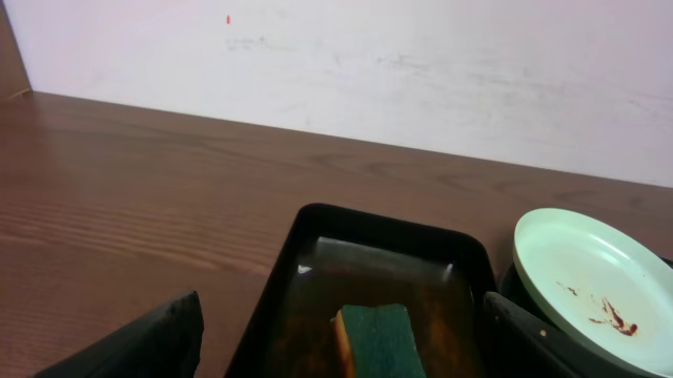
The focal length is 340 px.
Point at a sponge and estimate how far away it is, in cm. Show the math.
Position in the image: (374, 334)
Edge pixels: (338, 342), (415, 341)
Size in the image = √((415 - 338)² + (342 - 341)²) = 77 px
Real size ≈ 5.4 cm
Distance = focal length · real size / size in the image = 340 · 5.4 / 77 = 23.8 cm
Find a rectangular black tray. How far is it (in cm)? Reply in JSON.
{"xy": [363, 258], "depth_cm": 35.4}
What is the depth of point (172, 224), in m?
0.358
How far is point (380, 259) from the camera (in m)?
0.356
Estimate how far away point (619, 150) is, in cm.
59.7
